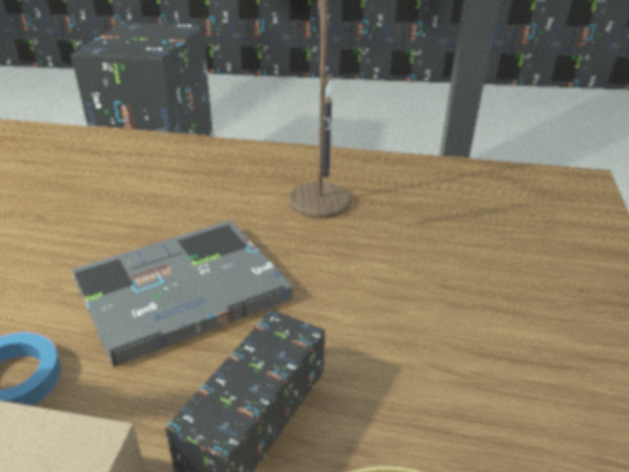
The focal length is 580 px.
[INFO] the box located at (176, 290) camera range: 77.9 centimeters
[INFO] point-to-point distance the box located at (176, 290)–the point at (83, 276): 14.0 centimeters
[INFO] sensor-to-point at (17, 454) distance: 49.6 centimeters
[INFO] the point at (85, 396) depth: 65.3 centimeters
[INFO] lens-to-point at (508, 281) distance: 84.8 centimeters
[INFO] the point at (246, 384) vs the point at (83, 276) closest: The point at (246, 384)
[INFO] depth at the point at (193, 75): 173.2 centimeters
